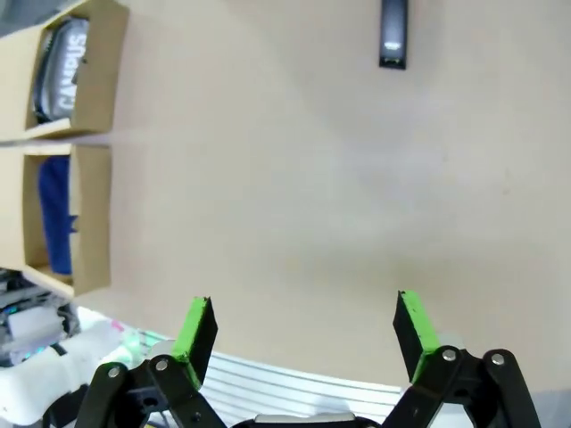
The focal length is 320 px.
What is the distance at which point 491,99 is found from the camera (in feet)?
1.007

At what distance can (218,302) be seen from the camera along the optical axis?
443 millimetres

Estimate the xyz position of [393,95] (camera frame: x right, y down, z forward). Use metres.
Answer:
(0.126, -0.144, 0.344)

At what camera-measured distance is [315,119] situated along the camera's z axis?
376 millimetres

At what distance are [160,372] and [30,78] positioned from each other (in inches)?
25.89

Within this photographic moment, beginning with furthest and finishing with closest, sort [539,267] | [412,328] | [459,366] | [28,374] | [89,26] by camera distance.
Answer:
[28,374] > [89,26] > [539,267] > [412,328] > [459,366]

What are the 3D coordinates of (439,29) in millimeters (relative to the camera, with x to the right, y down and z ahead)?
(187, -231, 315)

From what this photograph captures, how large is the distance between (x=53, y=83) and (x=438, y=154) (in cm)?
62.1

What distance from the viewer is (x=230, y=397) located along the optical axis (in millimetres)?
621

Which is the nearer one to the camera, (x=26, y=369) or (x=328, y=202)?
(x=328, y=202)

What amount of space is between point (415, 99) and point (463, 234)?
0.165m

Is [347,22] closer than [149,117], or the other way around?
[347,22]

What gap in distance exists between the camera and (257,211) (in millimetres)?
411

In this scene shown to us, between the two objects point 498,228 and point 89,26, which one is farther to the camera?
point 89,26

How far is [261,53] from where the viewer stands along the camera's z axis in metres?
0.388

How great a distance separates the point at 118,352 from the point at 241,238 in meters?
0.517

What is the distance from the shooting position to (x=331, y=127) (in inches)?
14.61

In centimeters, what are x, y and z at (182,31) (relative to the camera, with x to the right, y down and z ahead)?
(-15.8, -28.9, 42.3)

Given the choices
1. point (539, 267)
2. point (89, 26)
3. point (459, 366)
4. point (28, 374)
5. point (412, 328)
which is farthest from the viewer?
point (28, 374)

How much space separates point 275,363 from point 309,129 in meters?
0.316

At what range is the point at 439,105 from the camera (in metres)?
0.329

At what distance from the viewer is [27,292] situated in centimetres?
173.6

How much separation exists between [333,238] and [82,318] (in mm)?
762
